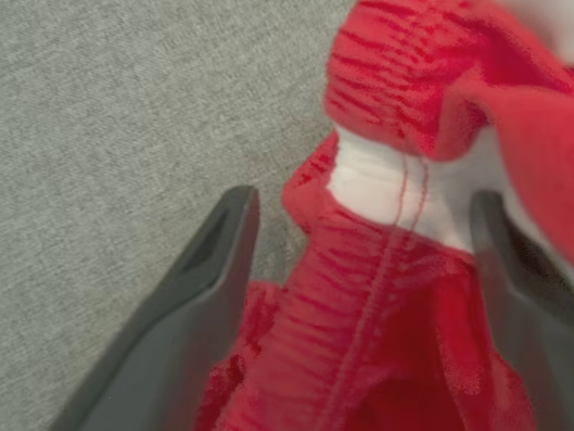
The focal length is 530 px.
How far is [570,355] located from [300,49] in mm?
111

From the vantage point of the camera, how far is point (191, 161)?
0.490ft

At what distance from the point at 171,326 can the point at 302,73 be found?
0.094m

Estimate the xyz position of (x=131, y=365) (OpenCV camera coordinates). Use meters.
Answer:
(-0.019, 0.019, 0.071)

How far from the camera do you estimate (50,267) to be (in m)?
0.151

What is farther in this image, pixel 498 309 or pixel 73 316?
pixel 73 316

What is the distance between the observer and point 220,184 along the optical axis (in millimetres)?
148

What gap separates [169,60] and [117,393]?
0.108 metres

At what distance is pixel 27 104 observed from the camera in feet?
0.507

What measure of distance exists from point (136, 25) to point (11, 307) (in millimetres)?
85

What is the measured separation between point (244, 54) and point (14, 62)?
0.066 metres

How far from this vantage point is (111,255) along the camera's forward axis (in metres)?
0.149

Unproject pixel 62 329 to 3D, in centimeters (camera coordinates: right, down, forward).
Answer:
(-5.9, 3.0, 14.9)

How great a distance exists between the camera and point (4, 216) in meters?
0.153

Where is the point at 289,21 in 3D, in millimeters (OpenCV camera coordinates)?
(1, -56, 150)

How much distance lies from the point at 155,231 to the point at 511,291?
100 mm

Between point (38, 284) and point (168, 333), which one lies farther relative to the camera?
point (38, 284)

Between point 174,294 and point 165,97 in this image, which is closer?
point 174,294

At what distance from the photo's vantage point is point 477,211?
9.3 centimetres

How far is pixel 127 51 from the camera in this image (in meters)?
0.153

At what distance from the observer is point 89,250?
15.0 cm
